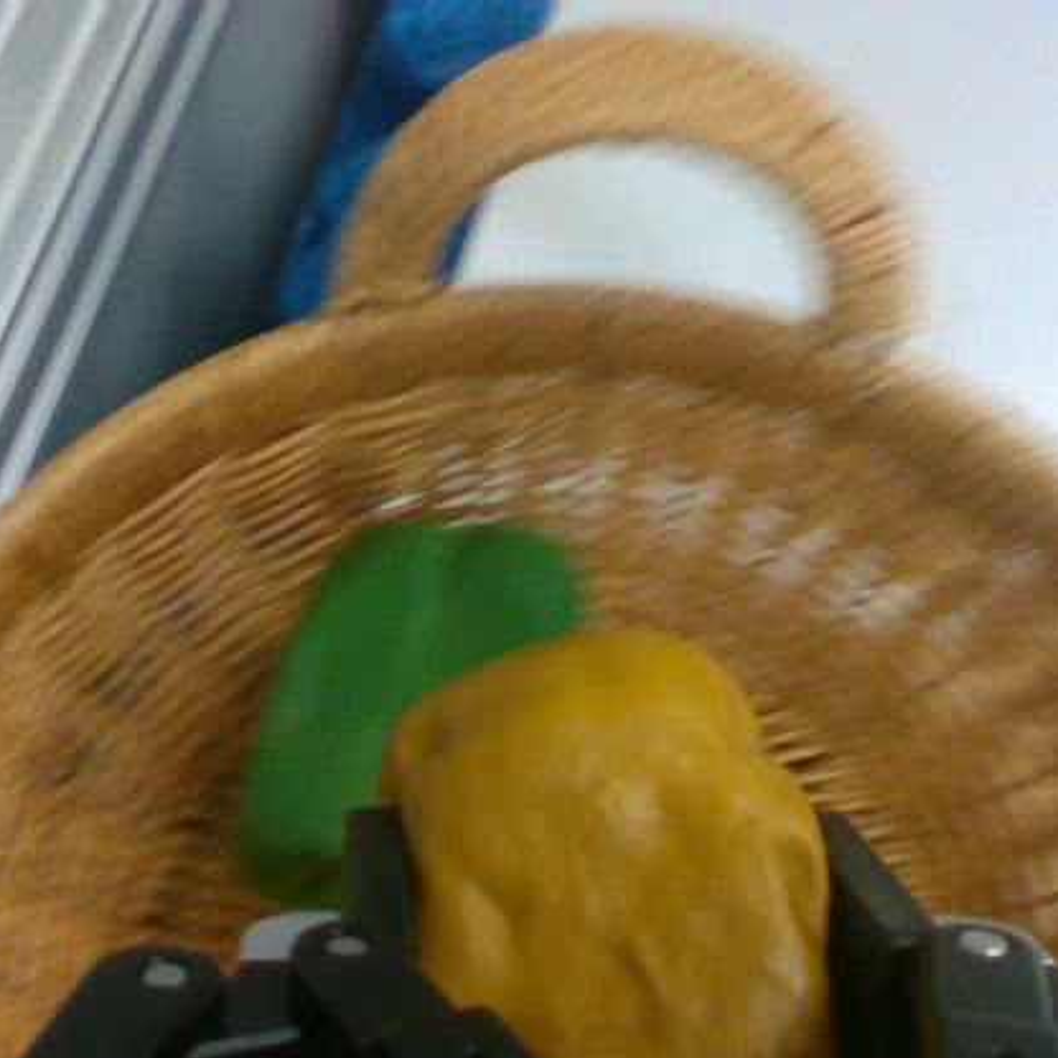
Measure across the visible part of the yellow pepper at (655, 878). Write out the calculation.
True size ≈ 4.0 cm
Opposite edges: (420, 896), (824, 866)
Apparent size = sqrt((824 - 420)^2 + (896 - 866)^2) = 405 px
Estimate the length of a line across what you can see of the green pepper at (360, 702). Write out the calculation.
True size ≈ 8.4 cm
Opposite edges: (239, 841), (514, 527)
Apparent size = sqrt((514 - 239)^2 + (841 - 527)^2) = 417 px
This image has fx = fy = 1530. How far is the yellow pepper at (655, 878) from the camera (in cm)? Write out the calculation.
Distance = focal length * true size / apparent size = 1530 * 4.0 / 405 = 15.1 cm
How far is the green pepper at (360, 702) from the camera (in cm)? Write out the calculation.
Distance = focal length * true size / apparent size = 1530 * 8.4 / 417 = 30.8 cm
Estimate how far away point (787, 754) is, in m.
0.339
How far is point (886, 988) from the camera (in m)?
0.142
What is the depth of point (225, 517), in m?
0.339
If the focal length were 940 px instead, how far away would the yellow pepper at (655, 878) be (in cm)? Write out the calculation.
Distance = focal length * true size / apparent size = 940 * 4.0 / 405 = 9.3 cm
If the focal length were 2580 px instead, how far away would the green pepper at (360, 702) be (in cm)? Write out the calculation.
Distance = focal length * true size / apparent size = 2580 * 8.4 / 417 = 52.0 cm
